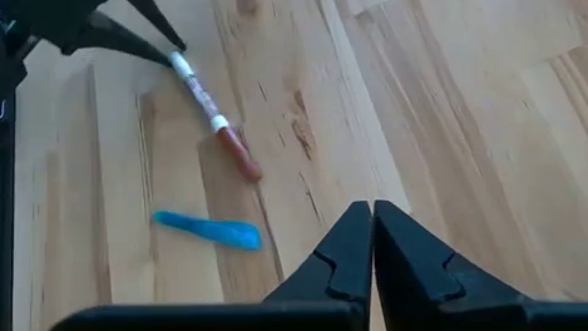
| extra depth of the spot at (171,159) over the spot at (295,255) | 59 millimetres |
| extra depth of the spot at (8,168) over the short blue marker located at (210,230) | 106 millimetres |
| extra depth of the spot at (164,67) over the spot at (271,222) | 74 millimetres |
